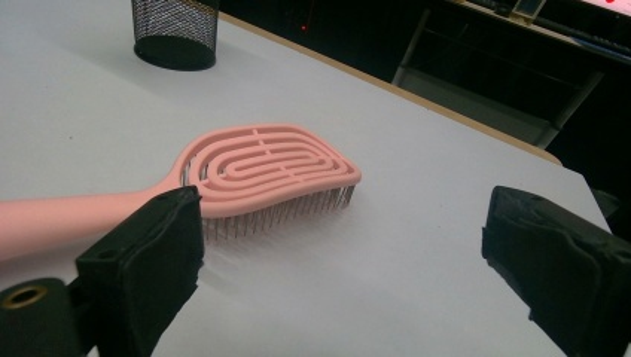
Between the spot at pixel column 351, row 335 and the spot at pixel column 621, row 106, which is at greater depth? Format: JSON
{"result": "spot at pixel column 621, row 106"}
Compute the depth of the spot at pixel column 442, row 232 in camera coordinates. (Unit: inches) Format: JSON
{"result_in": 9.3}
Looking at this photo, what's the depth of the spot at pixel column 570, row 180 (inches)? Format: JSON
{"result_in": 14.5}
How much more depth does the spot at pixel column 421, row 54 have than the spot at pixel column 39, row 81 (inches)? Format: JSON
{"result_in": 53.4}
